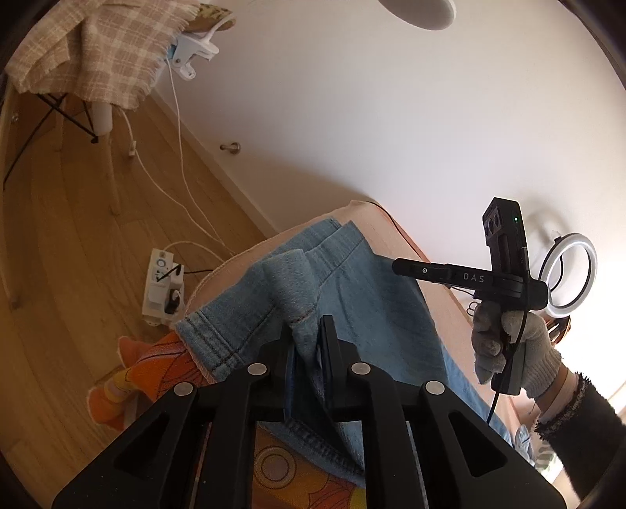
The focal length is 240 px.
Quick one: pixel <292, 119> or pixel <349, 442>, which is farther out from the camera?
pixel <292, 119>
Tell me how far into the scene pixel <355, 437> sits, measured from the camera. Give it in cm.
10.3cm
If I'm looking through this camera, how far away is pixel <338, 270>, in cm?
20.9cm
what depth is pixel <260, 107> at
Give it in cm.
62.7cm
